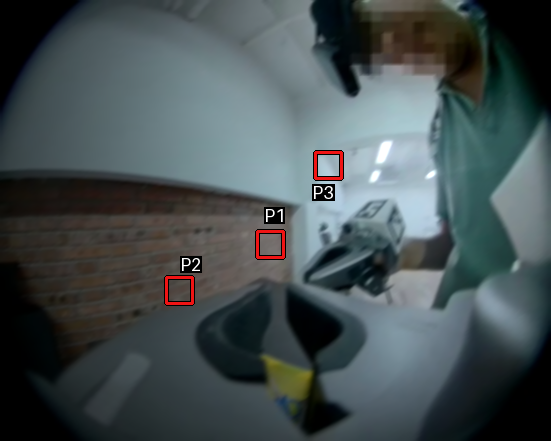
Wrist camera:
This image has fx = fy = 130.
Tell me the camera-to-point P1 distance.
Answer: 1134 mm
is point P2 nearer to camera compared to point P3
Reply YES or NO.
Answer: YES
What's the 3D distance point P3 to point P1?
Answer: 2837 mm
